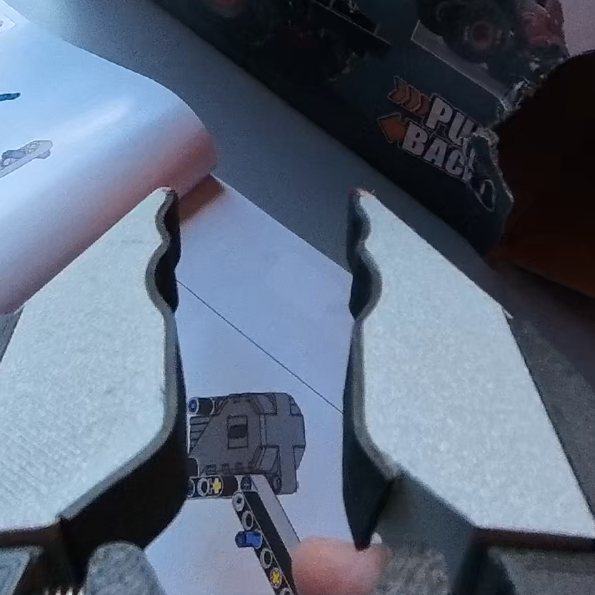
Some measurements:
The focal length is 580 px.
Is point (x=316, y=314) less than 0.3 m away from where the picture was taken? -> Yes.
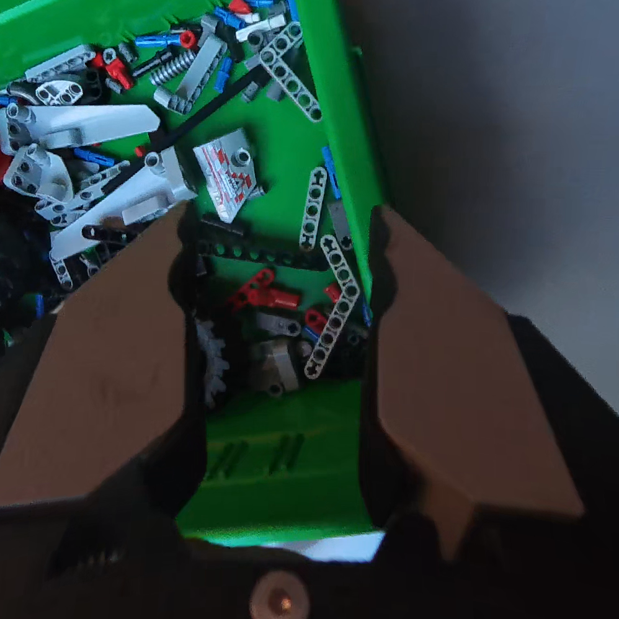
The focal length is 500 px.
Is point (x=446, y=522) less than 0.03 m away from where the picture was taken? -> No.
